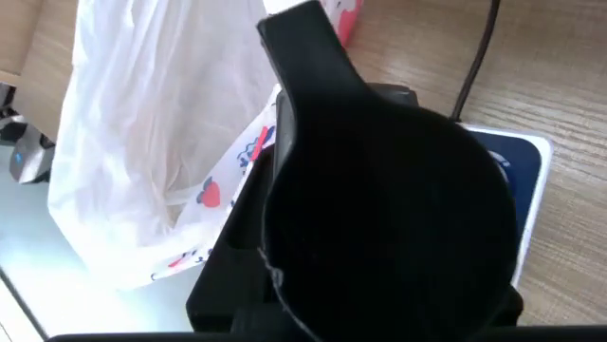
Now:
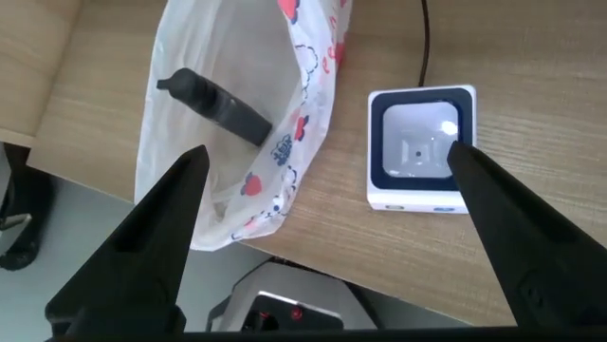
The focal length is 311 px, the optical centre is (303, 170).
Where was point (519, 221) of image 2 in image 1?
on the gripper
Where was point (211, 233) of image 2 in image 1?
[143, 253]
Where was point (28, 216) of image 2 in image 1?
hidden
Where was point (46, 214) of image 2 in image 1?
hidden
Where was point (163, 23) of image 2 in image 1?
out of view
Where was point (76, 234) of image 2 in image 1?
hidden
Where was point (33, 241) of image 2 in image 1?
hidden
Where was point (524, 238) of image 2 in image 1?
on the gripper
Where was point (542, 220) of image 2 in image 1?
on the gripper
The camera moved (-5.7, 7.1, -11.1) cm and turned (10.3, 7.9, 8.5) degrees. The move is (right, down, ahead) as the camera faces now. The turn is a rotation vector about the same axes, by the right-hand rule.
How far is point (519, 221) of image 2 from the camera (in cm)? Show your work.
Same point in image 1: it moves with the camera, so can't triangulate
Estimated depth ≈ 7.9 cm
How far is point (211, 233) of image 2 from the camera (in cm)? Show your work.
Same point in image 1: (143, 253)
Lens distortion: small
Corrected for the turn = (143, 253) rotated by (-10.3, -7.9, -8.5) degrees = (90, 358)
Shift in y = 358 - 233 = 125 px
Pixels from centre = 358 - 170 = 188 px
Depth = (focal length * move down - pixels from centre * move ahead) / shift = (311 * 7.1 - 188 * (-11.1)) / 125 = (2208.1 - (-2086.8)) / 125 = 4294.9 / 125 = 34.4 cm
